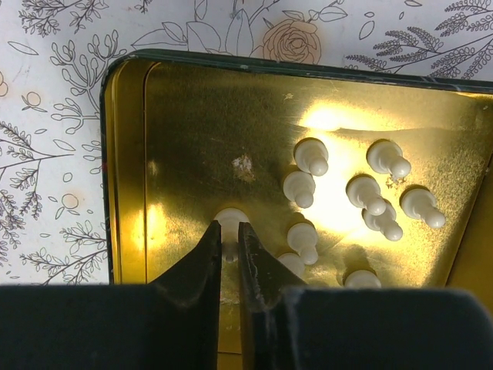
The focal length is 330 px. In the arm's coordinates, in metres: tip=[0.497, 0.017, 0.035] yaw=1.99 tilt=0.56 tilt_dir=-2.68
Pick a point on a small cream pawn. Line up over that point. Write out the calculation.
Small cream pawn: pixel (417, 200)
Going straight down, the gripper lands at: (233, 208)
Offset right in the image ~ 0.090 m
Offset up in the image ~ 0.007 m
Image right, in the arm's axes = (cos(yaw), sin(yaw)) = (cos(1.99), sin(1.99)) = (-0.407, 0.913)
Image up, in the arm's axes = (-sin(yaw), cos(yaw)) = (-0.913, -0.407)
Move = offset right * image right + offset up * image up = 0.090 * (-0.407, 0.913) + 0.007 * (-0.913, -0.407) = (-0.043, 0.079) m
Goal = tip + move = (0.497, 0.017) + (-0.043, 0.079) = (0.454, 0.096) m
Length of the move = sqrt((-0.043)**2 + 0.079**2) = 0.090 m
Already lined up (within 0.02 m)? 0.090 >= 0.02, so no
